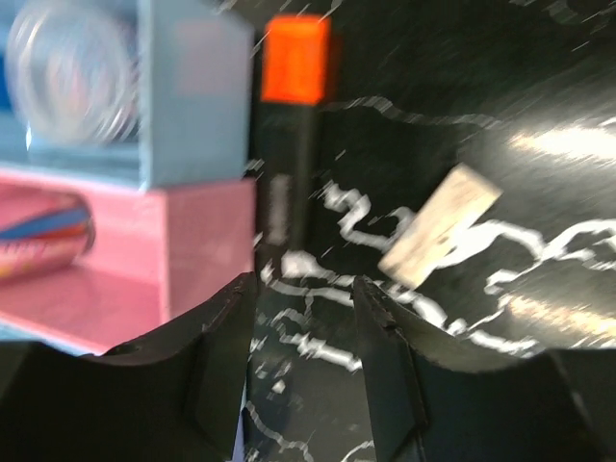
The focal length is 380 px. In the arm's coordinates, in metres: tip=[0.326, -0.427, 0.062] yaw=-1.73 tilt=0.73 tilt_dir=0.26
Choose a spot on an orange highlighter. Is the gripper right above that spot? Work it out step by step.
Orange highlighter: at (295, 47)
Spot straight below the gripper: (336, 254)
Offset right in the picture ~ -0.014 m
Offset up in the picture ~ 0.094 m
Picture right, in the arm's axes = (cos(yaw), sin(yaw)) = (cos(-1.73), sin(-1.73)) = (-0.159, -0.987)
Picture up, in the arm's axes = (-sin(yaw), cos(yaw)) = (0.987, -0.159)
Move = offset right * picture right + offset up * picture up = -0.014 * (-0.159, -0.987) + 0.094 * (0.987, -0.159) = (0.095, -0.001) m
New position = tip + move = (0.326, -0.427) + (0.095, -0.001) = (0.421, -0.428) m
Distance to move = sqrt(0.095**2 + (-0.001)**2) = 0.095 m
Lined up (within 0.02 m)? 0.095 >= 0.02, so no
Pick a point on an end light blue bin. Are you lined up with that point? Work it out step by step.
End light blue bin: at (195, 63)
Spot straight below the gripper: (336, 254)
Offset right in the picture ~ -0.044 m
Offset up in the picture ~ 0.084 m
Picture right, in the arm's axes = (cos(yaw), sin(yaw)) = (cos(-1.73), sin(-1.73)) = (-0.159, -0.987)
Picture up, in the arm's axes = (-sin(yaw), cos(yaw)) = (0.987, -0.159)
Move = offset right * picture right + offset up * picture up = -0.044 * (-0.159, -0.987) + 0.084 * (0.987, -0.159) = (0.090, 0.030) m
New position = tip + move = (0.326, -0.427) + (0.090, 0.030) = (0.416, -0.397) m
Distance to move = sqrt(0.090**2 + 0.030**2) = 0.095 m
Lined up (within 0.02 m)? 0.095 >= 0.02, so no
